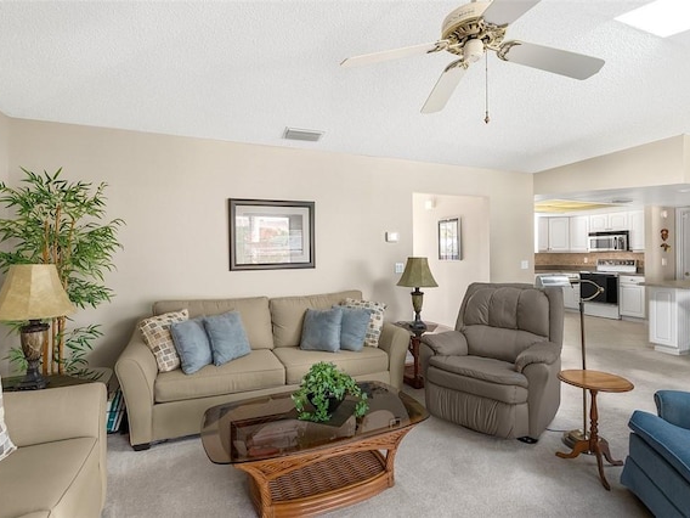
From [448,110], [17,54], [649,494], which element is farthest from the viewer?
[448,110]

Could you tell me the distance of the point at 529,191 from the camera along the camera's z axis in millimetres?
5581

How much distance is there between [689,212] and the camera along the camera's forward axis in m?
6.77

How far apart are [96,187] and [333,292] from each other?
2476 mm

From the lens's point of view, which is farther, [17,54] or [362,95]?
[362,95]

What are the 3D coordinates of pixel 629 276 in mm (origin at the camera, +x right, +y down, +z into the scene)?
(5420, 333, 7204)

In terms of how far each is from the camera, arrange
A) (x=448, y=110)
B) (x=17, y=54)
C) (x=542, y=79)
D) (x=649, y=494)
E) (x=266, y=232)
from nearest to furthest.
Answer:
1. (x=649, y=494)
2. (x=17, y=54)
3. (x=542, y=79)
4. (x=448, y=110)
5. (x=266, y=232)

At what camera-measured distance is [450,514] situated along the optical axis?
200 centimetres

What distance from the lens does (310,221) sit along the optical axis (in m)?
4.24

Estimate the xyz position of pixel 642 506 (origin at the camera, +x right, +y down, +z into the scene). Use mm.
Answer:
(1594, 1325, 2031)

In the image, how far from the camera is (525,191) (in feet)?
18.2

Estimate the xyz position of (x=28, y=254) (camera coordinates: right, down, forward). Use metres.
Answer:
(-2.56, -0.04, 3.15)

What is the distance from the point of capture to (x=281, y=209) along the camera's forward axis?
4.11 m

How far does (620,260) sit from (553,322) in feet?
19.8

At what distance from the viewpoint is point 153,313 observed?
348 centimetres

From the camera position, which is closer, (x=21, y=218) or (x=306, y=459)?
(x=306, y=459)

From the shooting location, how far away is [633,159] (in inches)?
174

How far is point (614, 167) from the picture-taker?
4641mm

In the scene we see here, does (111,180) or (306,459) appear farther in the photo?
(111,180)

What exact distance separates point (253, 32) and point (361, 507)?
8.78ft

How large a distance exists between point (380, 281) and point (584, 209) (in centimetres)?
601

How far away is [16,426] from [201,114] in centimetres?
247

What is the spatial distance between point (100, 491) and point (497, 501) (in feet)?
6.82
